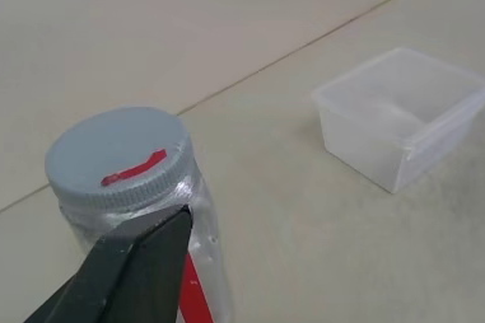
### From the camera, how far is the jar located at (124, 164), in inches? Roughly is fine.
6 in.

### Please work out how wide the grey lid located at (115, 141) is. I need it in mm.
45 mm.

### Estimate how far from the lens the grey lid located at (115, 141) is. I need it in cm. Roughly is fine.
16 cm.

